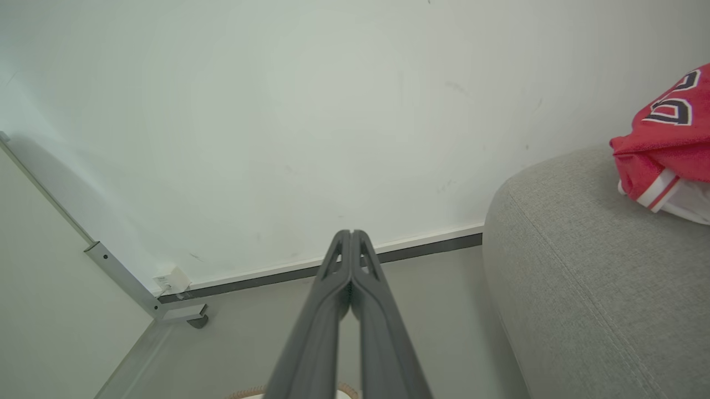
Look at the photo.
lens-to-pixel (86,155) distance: 27.6 inches
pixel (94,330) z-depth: 25.3 inches
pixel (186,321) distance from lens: 30.7 inches
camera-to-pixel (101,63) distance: 22.6 inches
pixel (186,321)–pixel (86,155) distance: 21.2 inches
